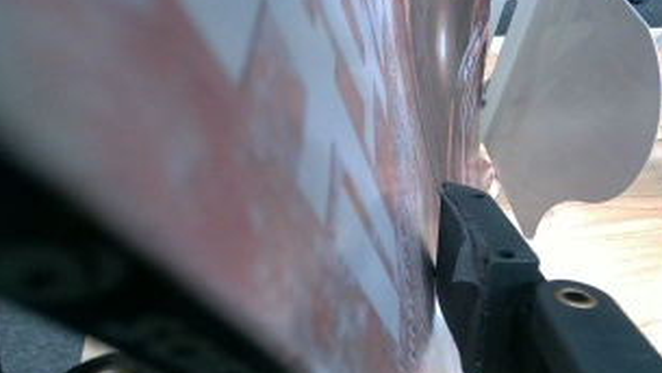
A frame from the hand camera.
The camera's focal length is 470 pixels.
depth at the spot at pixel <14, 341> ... 35.3 in
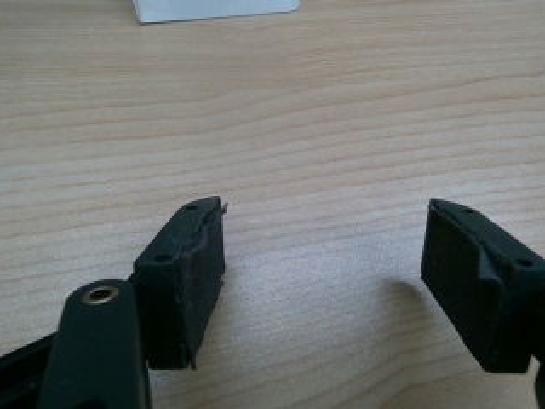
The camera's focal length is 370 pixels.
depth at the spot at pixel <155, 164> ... 5.1 in
